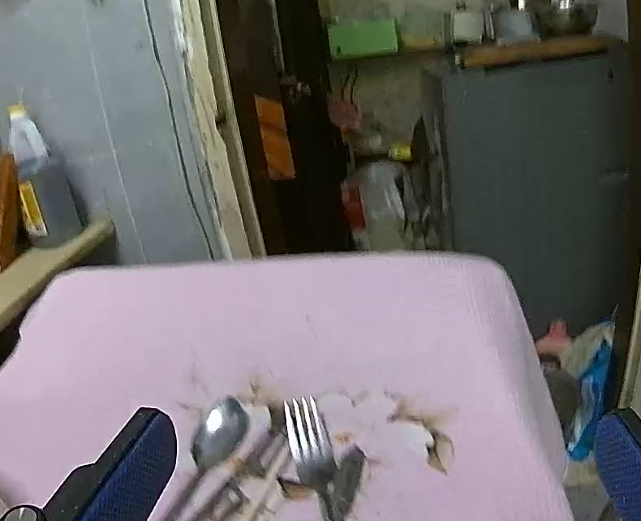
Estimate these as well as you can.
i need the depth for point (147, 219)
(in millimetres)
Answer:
approximately 821mm
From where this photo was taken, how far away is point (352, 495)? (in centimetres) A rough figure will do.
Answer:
approximately 26cm
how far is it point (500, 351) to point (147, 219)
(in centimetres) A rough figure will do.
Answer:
approximately 66cm
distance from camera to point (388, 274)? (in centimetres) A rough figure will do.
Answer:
approximately 46cm
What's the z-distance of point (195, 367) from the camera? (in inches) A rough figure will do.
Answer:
approximately 16in
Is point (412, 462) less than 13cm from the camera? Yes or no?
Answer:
no
